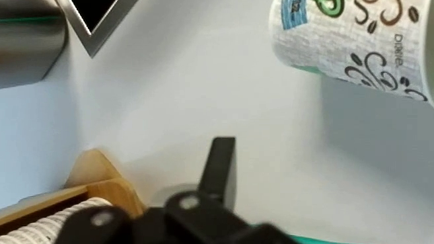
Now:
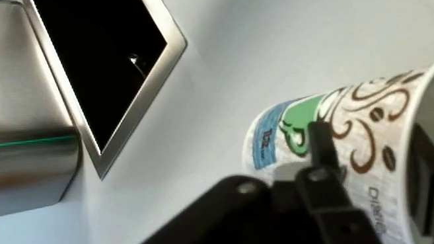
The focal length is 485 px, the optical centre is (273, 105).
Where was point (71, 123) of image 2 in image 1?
[55, 4]
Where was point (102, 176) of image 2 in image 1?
[92, 53]
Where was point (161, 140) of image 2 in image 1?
[158, 20]
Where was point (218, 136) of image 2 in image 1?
[218, 15]
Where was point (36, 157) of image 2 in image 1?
[27, 34]
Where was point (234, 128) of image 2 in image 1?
[234, 8]
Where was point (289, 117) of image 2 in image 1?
out of view
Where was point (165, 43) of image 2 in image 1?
out of view
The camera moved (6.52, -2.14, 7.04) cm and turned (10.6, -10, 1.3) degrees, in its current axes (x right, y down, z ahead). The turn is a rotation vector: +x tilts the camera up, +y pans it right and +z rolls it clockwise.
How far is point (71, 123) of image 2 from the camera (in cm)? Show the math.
Same point in image 1: (55, 4)
Lens distortion: small
Corrected for the turn = (55, 4) rotated by (-10.6, 10, -1.3) degrees = (152, 102)
Parallax in x = 152 − 71 = 81 px
Pixels from centre = 152 − 273 = -121 px
Depth = (focal length × move right − pixels from centre × move ahead) / parallax = (485 × 6.52 − (-121) × 7.04) / 81 = (3162.2 − (-851.84)) / 81 = 4014.04 / 81 = 49.6 cm
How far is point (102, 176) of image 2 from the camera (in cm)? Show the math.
Same point in image 1: (92, 53)
Lens distortion: small
Corrected for the turn = (92, 53) rotated by (-10.6, 10, -1.3) degrees = (184, 147)
Parallax in x = 184 − 102 = 82 px
Pixels from centre = 184 − 273 = -89 px
Depth = (focal length × move right − pixels from centre × move ahead) / parallax = (485 × 6.52 − (-89) × 7.04) / 82 = (3162.2 − (-626.56)) / 82 = 3788.76 / 82 = 46.2 cm
